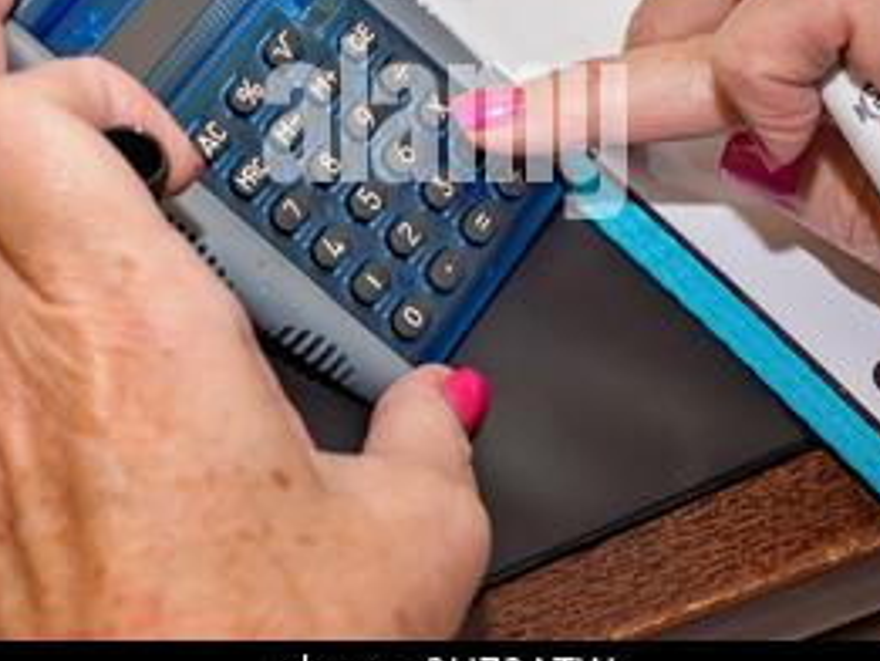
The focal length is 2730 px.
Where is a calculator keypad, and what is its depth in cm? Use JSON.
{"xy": [362, 170], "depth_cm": 54.8}
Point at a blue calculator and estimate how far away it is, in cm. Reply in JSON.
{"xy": [291, 109], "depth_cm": 54.7}
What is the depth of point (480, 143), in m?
0.554
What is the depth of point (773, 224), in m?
0.575
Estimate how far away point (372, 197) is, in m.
0.546
